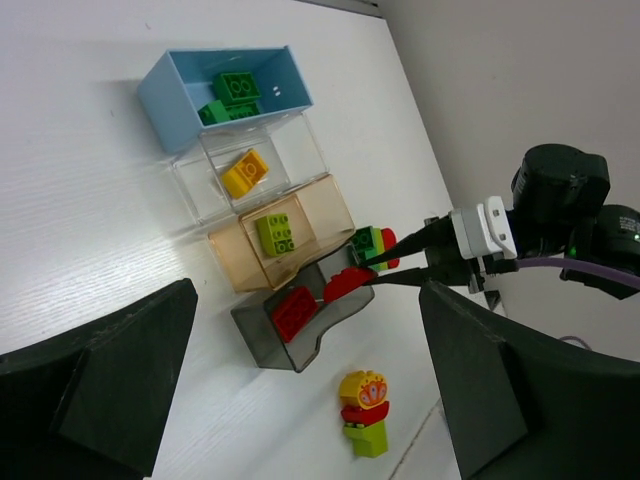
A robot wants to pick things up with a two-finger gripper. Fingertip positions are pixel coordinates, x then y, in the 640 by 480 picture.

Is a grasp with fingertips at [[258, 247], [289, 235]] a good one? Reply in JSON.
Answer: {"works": true}

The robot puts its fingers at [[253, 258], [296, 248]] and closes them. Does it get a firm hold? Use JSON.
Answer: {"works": false, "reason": "blocked"}

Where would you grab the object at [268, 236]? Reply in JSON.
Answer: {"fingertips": [[251, 243], [292, 231]]}

